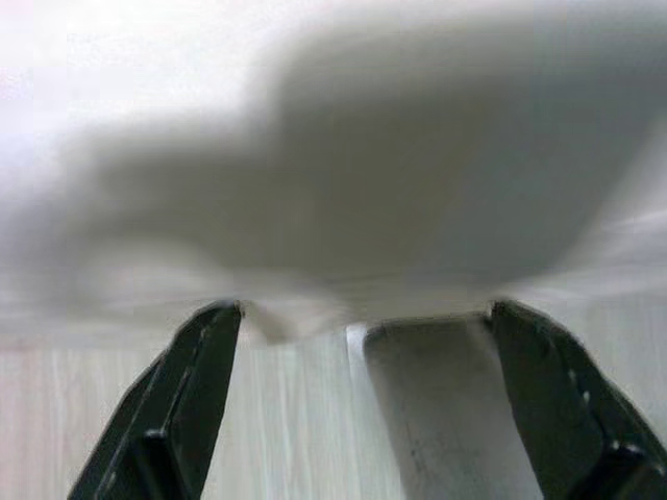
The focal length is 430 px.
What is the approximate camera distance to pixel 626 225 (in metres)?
0.091

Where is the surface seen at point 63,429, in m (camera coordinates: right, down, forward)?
(-0.311, 0.207, 0.481)

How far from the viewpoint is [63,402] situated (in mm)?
486

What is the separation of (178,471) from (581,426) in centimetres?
6.6

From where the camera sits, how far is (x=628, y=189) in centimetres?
7.8

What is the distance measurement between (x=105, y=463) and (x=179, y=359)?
0.062ft

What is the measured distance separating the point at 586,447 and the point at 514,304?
0.113 feet

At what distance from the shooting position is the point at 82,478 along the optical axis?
0.059 metres

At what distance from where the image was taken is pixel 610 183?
76 millimetres

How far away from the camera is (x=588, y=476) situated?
6.9 cm

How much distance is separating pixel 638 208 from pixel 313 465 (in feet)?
1.538

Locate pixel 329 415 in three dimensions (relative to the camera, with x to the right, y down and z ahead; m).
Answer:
(-0.007, 0.189, 0.480)

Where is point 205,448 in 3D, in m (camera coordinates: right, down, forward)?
(-0.026, 0.039, 0.083)

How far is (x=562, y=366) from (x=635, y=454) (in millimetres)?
17

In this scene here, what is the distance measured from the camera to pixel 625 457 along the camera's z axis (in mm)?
63

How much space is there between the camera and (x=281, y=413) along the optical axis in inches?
19.27

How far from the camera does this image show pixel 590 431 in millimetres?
67
